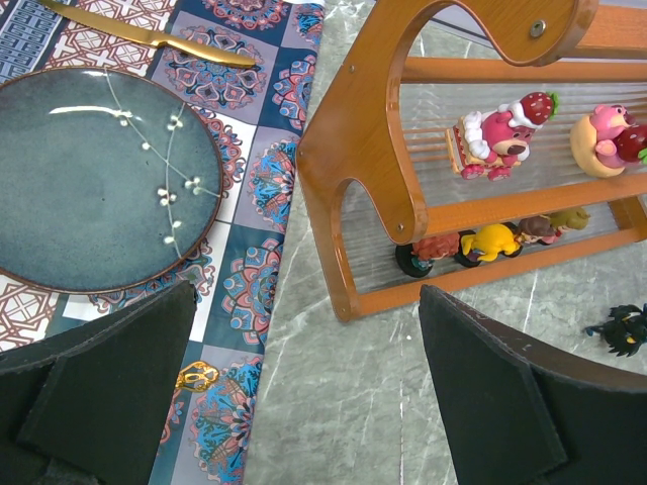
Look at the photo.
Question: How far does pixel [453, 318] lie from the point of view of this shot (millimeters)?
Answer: About 110 mm from the camera.

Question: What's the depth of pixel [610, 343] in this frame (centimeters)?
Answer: Approximately 48.9 cm.

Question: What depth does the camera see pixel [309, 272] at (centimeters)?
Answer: Around 40.6 cm.

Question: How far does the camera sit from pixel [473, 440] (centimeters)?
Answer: Approximately 9.5 cm.

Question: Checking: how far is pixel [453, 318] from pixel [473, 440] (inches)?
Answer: That's roughly 1.2 in.

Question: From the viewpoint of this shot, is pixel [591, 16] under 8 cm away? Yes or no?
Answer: no

